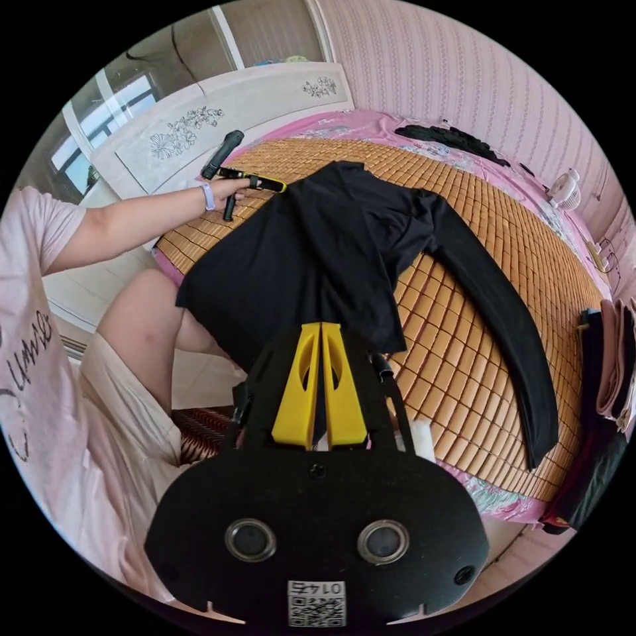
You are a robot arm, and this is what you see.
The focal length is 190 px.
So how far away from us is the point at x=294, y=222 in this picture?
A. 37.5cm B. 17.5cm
A.
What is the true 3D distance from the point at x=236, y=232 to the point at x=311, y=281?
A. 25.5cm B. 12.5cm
A.
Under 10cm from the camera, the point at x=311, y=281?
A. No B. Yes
A.
